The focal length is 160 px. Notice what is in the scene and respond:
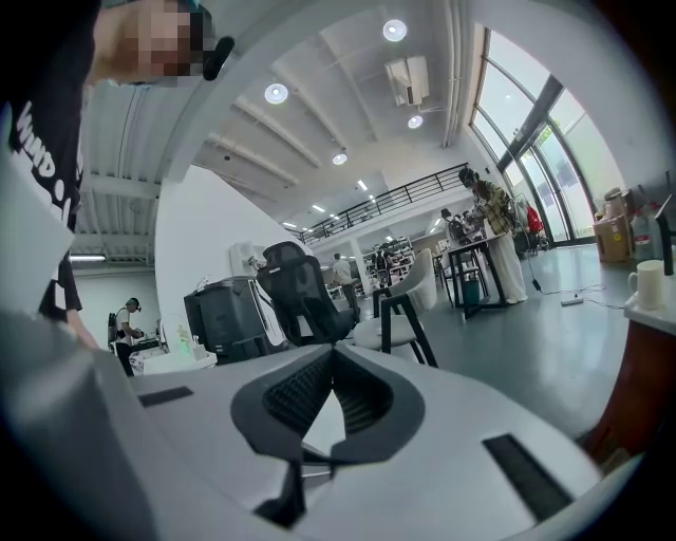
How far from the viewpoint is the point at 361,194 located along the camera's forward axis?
6832mm

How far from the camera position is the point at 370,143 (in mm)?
5258

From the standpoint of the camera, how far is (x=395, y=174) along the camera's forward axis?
5.38 m

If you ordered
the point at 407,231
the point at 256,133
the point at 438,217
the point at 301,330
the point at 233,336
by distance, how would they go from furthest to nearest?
the point at 407,231, the point at 438,217, the point at 256,133, the point at 233,336, the point at 301,330

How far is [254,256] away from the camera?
112.64 inches

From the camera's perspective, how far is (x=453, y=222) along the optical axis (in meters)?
2.76

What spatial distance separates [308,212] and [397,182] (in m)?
4.25

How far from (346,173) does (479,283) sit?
241.88 inches

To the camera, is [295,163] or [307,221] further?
[307,221]

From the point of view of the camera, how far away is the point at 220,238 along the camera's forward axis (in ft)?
8.15

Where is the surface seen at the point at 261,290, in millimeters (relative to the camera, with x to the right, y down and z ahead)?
(-824, 231, 1639)

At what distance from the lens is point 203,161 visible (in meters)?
3.99

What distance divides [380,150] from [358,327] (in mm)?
6732

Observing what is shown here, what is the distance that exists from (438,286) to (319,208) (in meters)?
6.05

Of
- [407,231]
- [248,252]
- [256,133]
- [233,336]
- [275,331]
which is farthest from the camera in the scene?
[407,231]

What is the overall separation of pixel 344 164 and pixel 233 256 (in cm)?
563.5

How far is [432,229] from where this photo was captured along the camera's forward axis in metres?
6.00

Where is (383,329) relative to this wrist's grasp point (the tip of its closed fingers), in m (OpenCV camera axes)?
(0.203, 0.198, 0.519)

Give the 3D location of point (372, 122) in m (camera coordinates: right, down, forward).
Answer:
(1.182, -4.904, 4.143)

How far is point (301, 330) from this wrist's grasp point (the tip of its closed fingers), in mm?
1036

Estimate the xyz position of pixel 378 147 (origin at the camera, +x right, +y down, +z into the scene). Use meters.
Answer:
(1.621, -4.720, 5.213)

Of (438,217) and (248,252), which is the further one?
(438,217)

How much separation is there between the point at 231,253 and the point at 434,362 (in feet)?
10.49

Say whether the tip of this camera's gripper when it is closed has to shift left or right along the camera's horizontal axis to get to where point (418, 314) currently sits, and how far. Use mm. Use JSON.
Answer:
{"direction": "right", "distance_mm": 350}

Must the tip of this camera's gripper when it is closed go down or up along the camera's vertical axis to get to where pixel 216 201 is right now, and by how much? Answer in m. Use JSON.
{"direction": "up", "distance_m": 1.379}

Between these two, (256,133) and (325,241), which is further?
(325,241)

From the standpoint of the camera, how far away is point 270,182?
6157 mm
